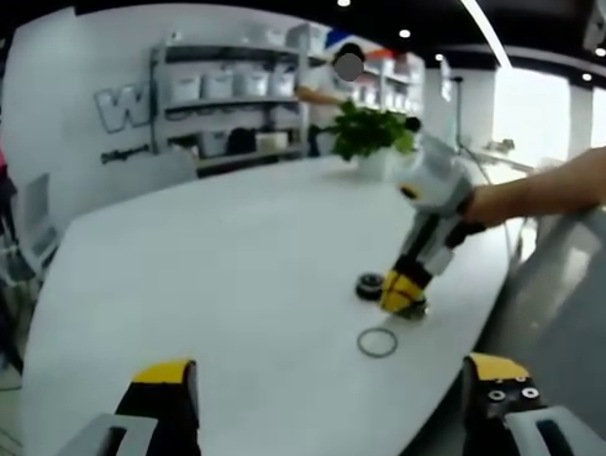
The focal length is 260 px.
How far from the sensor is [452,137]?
1.943m

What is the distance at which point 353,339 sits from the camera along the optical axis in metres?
0.267

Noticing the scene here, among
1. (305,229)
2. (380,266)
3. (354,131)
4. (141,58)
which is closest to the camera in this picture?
(380,266)

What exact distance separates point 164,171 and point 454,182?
131.5 cm

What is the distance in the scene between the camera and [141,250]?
0.498 metres

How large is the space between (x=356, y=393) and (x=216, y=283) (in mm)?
262

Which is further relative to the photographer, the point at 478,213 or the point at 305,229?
the point at 305,229

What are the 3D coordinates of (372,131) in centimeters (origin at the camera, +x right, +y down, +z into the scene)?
(24.9, -35.7, 89.7)

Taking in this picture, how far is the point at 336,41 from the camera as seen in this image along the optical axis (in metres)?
3.021

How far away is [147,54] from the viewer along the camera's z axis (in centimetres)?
183.1

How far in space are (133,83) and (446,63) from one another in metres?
2.856

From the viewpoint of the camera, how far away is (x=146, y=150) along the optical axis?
7.161 feet

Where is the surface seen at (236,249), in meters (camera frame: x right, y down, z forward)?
(-0.127, 0.039, 0.487)

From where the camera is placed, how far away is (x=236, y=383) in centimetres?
21.8

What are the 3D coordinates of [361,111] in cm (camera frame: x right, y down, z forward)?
(21.9, -45.6, 93.8)

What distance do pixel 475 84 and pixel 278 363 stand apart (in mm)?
5668

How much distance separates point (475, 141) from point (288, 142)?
3.609 m

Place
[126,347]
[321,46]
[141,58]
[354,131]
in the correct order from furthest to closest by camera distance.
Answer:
[321,46]
[141,58]
[354,131]
[126,347]

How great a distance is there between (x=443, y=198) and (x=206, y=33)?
9.941ft

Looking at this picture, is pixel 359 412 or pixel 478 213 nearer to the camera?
pixel 359 412

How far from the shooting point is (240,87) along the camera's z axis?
2098 mm

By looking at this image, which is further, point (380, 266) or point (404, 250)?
point (380, 266)

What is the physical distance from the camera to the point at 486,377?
7.0 cm
